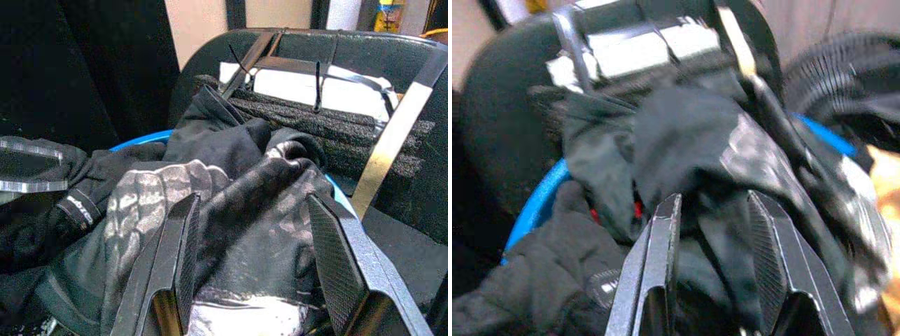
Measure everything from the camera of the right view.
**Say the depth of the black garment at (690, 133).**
About 18.2 centimeters.

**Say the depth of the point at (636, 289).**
About 6.6 centimeters.

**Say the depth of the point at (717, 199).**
About 15.7 centimeters.

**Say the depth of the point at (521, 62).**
About 29.2 centimeters.

